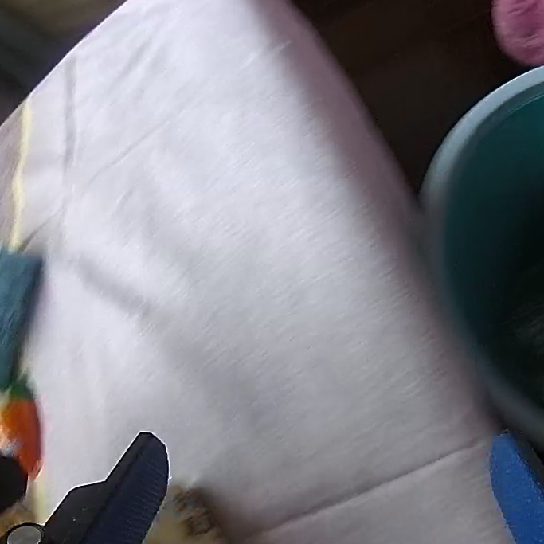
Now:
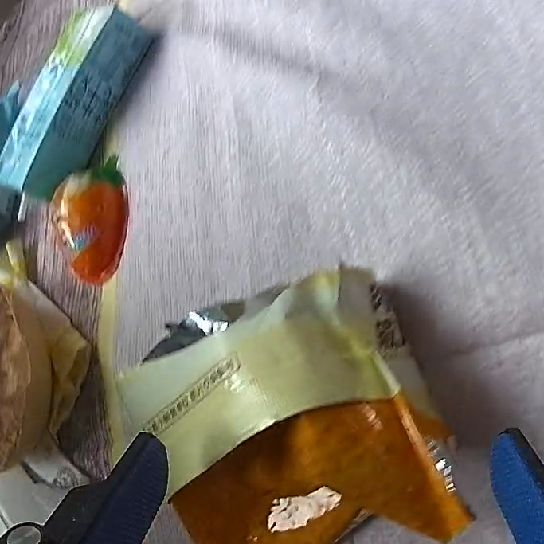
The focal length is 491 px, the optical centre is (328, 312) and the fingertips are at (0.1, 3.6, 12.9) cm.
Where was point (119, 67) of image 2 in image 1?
[16, 296]
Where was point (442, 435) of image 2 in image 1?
out of view
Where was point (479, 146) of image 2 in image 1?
[249, 368]
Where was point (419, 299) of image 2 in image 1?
[216, 498]
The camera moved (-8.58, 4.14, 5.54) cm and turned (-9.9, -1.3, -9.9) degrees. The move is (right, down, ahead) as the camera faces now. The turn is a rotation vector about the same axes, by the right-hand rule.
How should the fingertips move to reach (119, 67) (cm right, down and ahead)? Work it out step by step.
In image 1: (16, 296)
Lens distortion: too large to triangulate
Estimated depth ≈ 24.4 cm
Right of the camera ≈ -12.3 cm
Down from the camera ≈ -14.4 cm
Offset = (right, down, depth) - fingertips = (-12.3, -14.4, 24.4) - (0.1, 3.6, 12.9) = (-12.4, -18.0, 11.5) cm
Between the fingers? no
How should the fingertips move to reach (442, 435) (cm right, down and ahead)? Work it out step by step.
In image 1: out of view, so can't triangulate
Estimated depth ≈ 12.8 cm
Right of the camera ≈ 3.1 cm
Down from the camera ≈ 3.3 cm
Offset = (right, down, depth) - fingertips = (3.1, 3.3, 12.8) - (0.1, 3.6, 12.9) = (3.0, -0.3, -0.1) cm
Between the fingers? maybe
